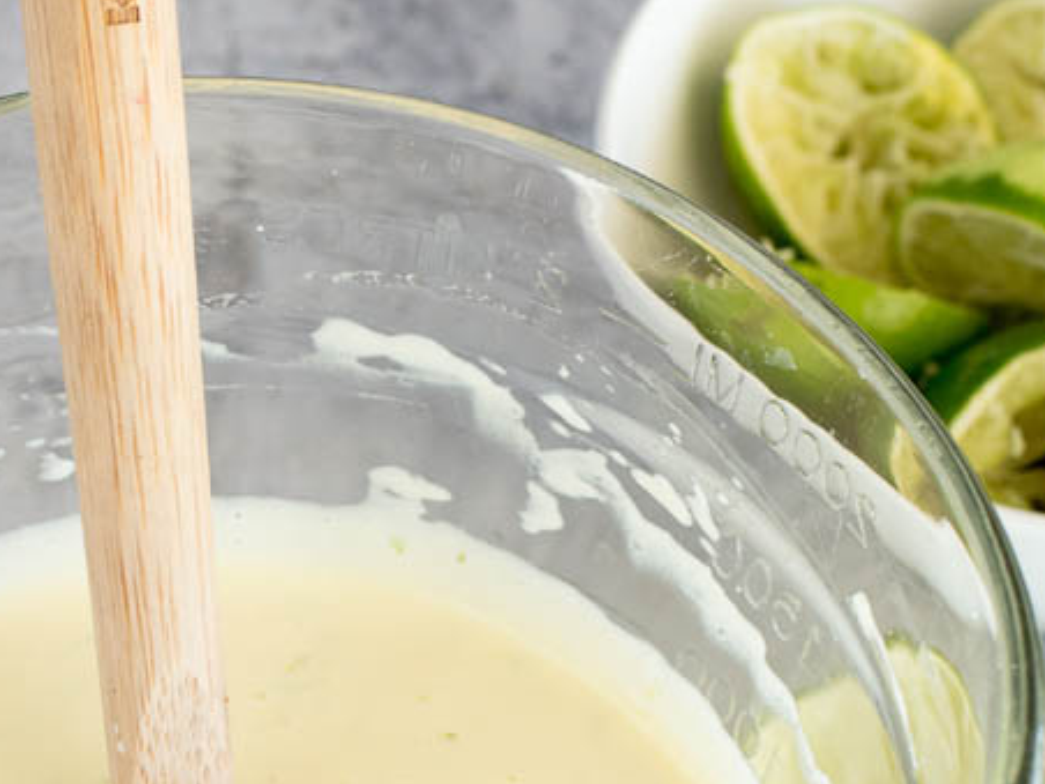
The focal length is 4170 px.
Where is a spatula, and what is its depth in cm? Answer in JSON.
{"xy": [105, 156], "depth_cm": 55.1}
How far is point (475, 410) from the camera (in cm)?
69.6
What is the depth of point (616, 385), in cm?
66.8
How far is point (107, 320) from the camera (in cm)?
56.6
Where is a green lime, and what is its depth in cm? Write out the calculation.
Location: (842, 128)
Edges: (794, 246), (886, 17)
Apparent size = √((886 − 794)² + (246 − 17)²) = 247 px
Physical size ≈ 4.6 cm
Depth = focal length × physical size ÷ apparent size = 4170 × 4.6 ÷ 247 = 77.7 cm
